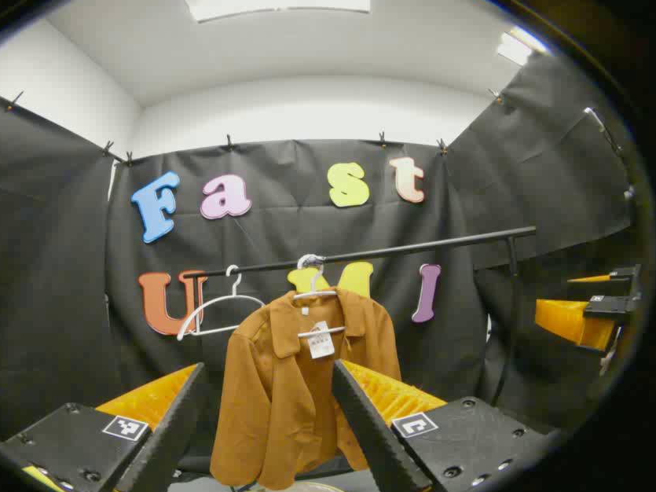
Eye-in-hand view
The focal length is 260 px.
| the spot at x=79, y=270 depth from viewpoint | 57.9 cm |
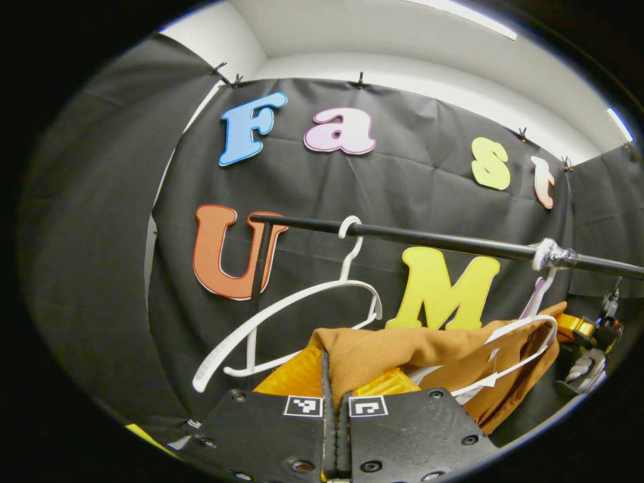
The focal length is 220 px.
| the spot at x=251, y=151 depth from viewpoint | 57.7 cm |
